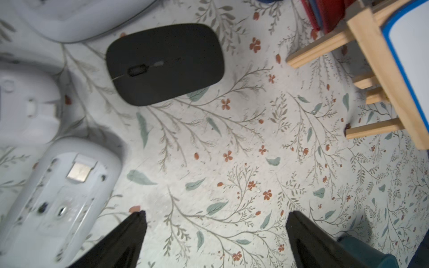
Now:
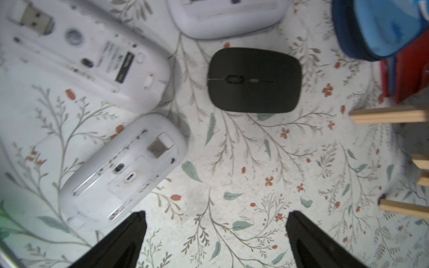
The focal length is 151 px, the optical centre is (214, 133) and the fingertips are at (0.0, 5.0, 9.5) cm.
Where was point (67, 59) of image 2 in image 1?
out of view
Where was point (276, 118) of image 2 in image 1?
[210, 93]
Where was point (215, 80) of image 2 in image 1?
[118, 79]
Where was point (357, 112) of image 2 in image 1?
[292, 56]
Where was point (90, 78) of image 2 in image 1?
out of view
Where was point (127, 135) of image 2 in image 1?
[39, 172]
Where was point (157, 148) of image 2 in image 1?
[79, 172]
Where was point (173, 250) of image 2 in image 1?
[155, 257]
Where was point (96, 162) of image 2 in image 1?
[12, 212]
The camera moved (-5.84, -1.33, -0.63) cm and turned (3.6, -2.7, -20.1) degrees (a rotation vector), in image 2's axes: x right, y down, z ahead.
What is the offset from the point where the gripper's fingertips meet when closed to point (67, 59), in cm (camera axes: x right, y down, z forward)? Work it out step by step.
Same point in image 1: out of view, so can't triangulate
Depth by eye ≈ 10.4 cm
Right of the camera ≈ -10.2 cm
Down from the camera ≈ -4.8 cm
From the fingertips = (right, down, depth) - fingertips = (-10.2, -4.8, 10.4) - (0.0, 5.0, 9.5) = (-10.2, -9.8, 0.9) cm
Would closing now pinch that exact spot? no
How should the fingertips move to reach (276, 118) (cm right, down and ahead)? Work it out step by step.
Same point in image 1: (210, 93)
Lens distortion: small
Without the rotation = (210, 93) rotated by (-3.6, 2.7, 20.1) degrees = (229, 105)
Disparity in x = 229 - 276 = -47 px
Pixels from centre = 229 - 214 = 15 px
Depth = (focal length * move right - pixels from centre * move ahead) / disparity = (151 * (-5.84) - 15 * (-0.63)) / (-47) = (-881.84 - (-9.45)) / (-47) = -872.39 / (-47) = 18.6 cm
Right of the camera ≈ 7.6 cm
Down from the camera ≈ -1.7 cm
From the fingertips = (right, down, depth) - fingertips = (7.6, -1.7, 18.6) - (0.0, 5.0, 9.5) = (7.6, -6.7, 9.1) cm
Would closing now pinch that exact spot? no
